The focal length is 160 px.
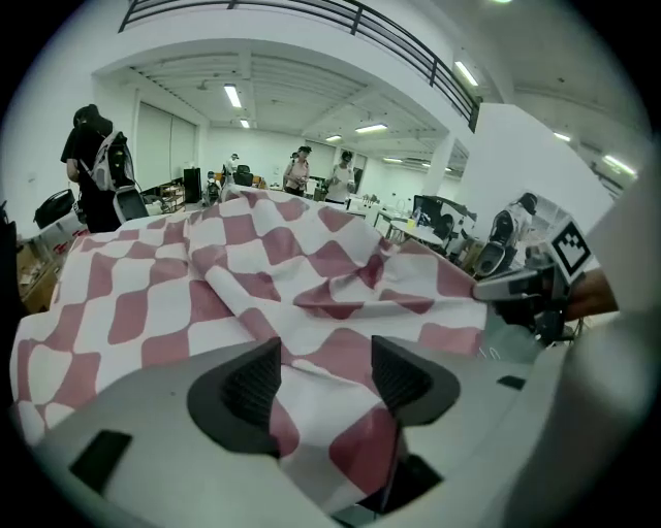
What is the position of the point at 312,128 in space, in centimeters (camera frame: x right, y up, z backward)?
(-59.3, 466.9, -445.5)

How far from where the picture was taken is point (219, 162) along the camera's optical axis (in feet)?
14.91

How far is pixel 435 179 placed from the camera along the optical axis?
2.42 m

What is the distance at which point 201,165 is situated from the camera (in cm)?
405.6

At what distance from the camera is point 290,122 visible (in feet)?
13.44

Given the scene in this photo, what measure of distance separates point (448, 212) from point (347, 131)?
4.48 meters

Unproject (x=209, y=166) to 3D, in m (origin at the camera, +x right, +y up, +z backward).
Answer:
(-4.477, 3.554, -4.414)

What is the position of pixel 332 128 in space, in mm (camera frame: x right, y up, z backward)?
(87, 4423, -4235)

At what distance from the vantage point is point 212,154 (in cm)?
426.3

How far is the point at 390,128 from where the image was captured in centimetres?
323.0

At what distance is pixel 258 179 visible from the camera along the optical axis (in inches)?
219.44

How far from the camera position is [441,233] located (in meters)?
1.91

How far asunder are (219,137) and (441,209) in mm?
7166

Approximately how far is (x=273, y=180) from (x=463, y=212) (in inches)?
253.70

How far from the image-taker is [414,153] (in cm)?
445.8
